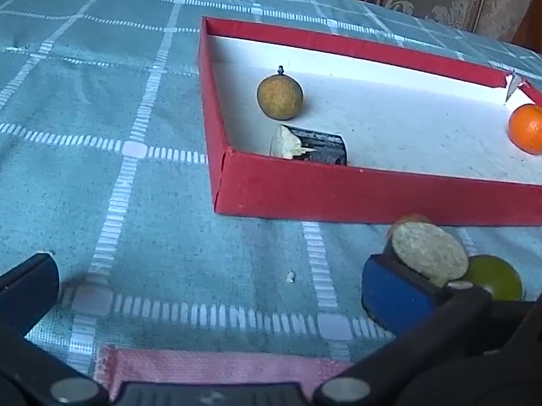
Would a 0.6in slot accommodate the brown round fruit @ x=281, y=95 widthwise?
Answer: No
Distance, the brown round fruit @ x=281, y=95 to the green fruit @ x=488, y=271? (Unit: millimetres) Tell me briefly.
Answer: Measured in 3D, the distance from the brown round fruit @ x=281, y=95 to the green fruit @ x=488, y=271 is 163mm.
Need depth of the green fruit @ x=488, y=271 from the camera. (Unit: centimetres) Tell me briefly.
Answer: Along the camera's viewing axis, the green fruit @ x=488, y=271 is 15.2cm out.
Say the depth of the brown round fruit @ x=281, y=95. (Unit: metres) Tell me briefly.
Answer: Relative to the camera, the brown round fruit @ x=281, y=95 sits at a depth of 0.278m.
